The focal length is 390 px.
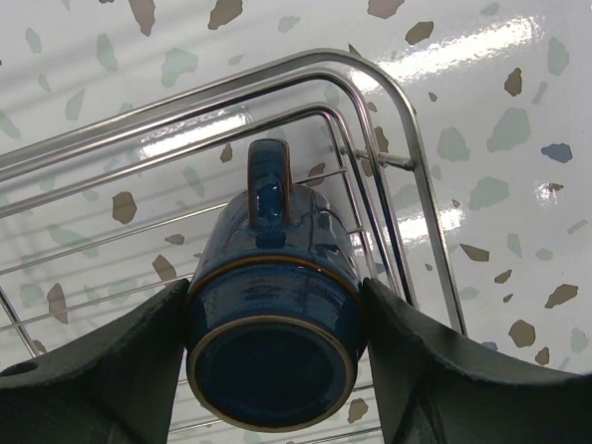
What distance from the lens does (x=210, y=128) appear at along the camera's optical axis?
20.1 centimetres

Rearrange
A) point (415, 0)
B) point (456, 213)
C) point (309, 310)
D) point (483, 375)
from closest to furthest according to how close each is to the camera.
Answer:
1. point (483, 375)
2. point (309, 310)
3. point (415, 0)
4. point (456, 213)

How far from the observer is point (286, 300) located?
108 millimetres

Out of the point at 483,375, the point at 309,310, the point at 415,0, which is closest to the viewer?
the point at 483,375

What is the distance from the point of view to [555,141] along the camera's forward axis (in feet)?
0.626

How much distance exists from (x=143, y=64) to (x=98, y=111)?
3.5 cm

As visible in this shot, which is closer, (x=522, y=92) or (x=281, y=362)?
(x=281, y=362)

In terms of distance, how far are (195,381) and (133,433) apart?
0.026 m

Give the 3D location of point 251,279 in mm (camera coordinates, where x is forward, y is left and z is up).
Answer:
(113, 13, -17)

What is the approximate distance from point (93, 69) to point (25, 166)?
6.8 cm

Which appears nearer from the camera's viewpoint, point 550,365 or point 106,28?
point 106,28

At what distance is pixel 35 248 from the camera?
0.228m

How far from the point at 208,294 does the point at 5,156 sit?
174 millimetres

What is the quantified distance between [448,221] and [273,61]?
122 mm

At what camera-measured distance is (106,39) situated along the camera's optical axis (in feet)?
0.626

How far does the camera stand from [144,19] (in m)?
0.187

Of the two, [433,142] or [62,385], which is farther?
[433,142]

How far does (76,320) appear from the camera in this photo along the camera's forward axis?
0.241 metres

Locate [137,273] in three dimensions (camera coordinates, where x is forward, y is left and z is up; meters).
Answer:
(0.229, 0.093, -0.030)

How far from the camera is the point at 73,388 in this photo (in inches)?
2.63

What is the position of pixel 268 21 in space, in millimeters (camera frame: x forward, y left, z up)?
(183, 13, 96)

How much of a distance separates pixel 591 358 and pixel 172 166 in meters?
0.266

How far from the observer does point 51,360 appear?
0.079 meters
